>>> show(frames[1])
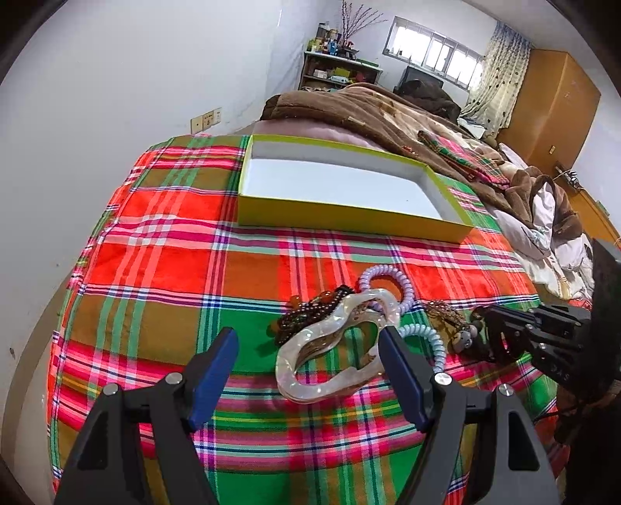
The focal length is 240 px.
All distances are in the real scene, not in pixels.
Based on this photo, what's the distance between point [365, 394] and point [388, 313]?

About 5.7 cm.

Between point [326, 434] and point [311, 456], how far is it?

1.7 cm

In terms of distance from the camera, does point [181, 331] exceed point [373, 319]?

no

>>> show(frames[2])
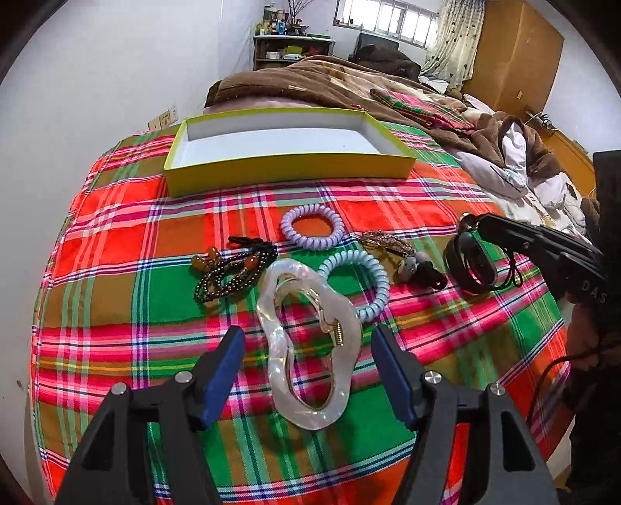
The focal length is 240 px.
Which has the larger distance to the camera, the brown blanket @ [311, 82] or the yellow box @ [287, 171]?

The brown blanket, it's more distant.

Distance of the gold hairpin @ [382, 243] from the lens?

I'd say 19.2 cm.

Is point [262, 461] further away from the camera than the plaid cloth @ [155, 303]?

no

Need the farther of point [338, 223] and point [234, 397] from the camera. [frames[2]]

Point [338, 223] is the farther one.

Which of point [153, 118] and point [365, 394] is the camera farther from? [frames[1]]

Point [153, 118], by depth.

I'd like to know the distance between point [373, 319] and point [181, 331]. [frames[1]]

roughly 13.5 cm

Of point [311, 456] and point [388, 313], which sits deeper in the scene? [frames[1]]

point [388, 313]

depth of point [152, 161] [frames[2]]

Looks like 23.9 cm.

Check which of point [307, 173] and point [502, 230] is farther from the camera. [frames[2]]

Point [307, 173], by depth.

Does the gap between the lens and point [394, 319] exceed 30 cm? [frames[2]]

no

